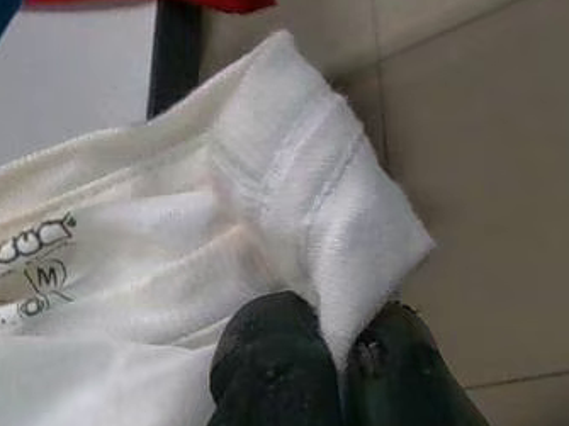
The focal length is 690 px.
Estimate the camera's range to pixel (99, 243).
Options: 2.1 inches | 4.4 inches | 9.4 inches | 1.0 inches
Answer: 4.4 inches
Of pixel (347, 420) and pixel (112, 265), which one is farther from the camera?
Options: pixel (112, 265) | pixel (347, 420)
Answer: pixel (112, 265)
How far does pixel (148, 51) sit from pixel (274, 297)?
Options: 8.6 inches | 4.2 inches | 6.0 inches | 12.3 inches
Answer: 4.2 inches
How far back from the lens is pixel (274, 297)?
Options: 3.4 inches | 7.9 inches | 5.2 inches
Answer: 3.4 inches
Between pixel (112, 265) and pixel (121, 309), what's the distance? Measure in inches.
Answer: 0.3 inches.
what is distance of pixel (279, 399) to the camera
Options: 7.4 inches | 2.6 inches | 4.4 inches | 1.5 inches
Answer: 2.6 inches
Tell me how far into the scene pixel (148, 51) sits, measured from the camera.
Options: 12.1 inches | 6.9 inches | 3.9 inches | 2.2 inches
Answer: 6.9 inches
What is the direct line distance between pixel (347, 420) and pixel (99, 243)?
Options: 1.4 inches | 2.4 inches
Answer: 2.4 inches
